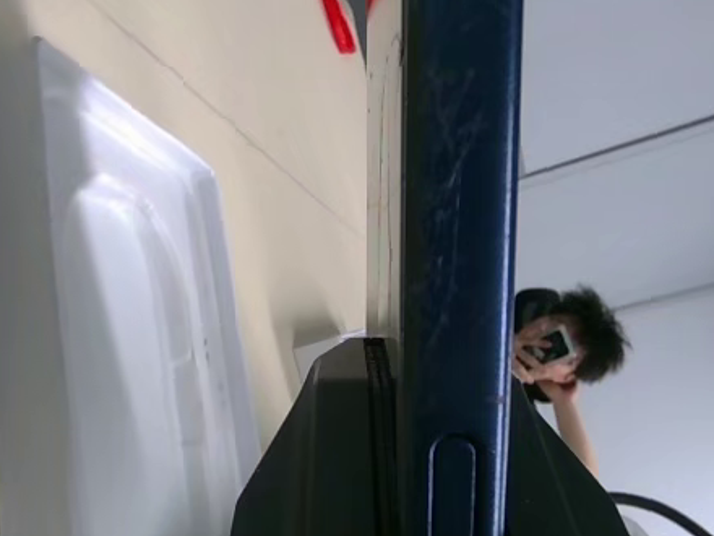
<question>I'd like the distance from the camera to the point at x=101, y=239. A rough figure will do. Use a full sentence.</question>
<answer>The point at x=101, y=239 appears at a camera distance of 200 mm.</answer>
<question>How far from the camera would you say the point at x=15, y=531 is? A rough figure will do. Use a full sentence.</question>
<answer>The range from the camera to the point at x=15, y=531 is 135 mm.</answer>
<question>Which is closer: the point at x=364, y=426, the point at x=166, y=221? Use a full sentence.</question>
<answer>Of the point at x=364, y=426 and the point at x=166, y=221, the one in front from the camera's view is the point at x=364, y=426.</answer>
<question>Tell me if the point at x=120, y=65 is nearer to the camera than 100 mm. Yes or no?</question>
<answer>no</answer>
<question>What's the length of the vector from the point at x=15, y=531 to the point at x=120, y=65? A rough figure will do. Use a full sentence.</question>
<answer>The segment joining the point at x=15, y=531 and the point at x=120, y=65 has a length of 182 mm.</answer>
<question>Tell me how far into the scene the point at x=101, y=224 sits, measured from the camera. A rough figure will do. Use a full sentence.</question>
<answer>The camera is separated from the point at x=101, y=224 by 202 mm.</answer>
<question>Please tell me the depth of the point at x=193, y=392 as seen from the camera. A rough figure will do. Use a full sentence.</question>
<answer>From the lens, the point at x=193, y=392 is about 227 mm away.</answer>
